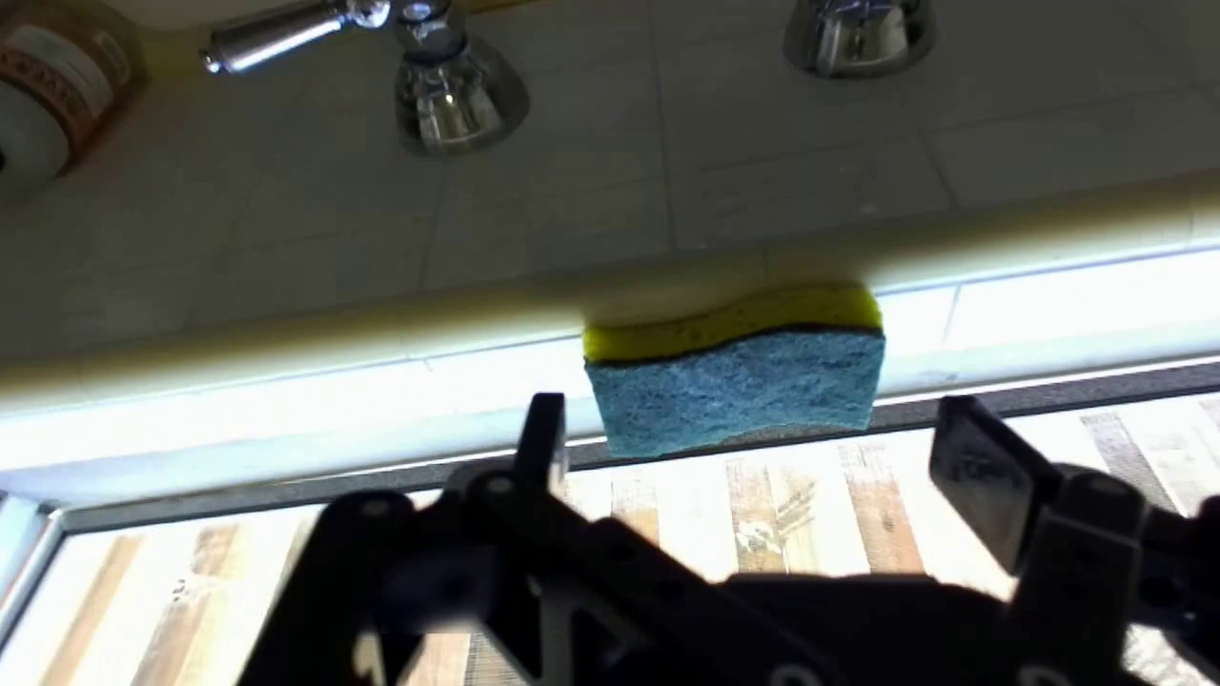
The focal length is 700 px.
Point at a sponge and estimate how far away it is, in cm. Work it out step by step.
Pixel: (739, 370)
Edges: (593, 389), (883, 350)
Apparent size = √((883 − 593)² + (389 − 350)²) = 293 px
Physical size ≈ 11.2 cm
Distance = focal length × physical size / apparent size = 700 × 11.2 / 293 = 26.8 cm
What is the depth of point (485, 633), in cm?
11.4
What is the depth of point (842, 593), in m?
0.093
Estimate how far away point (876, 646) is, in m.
0.084
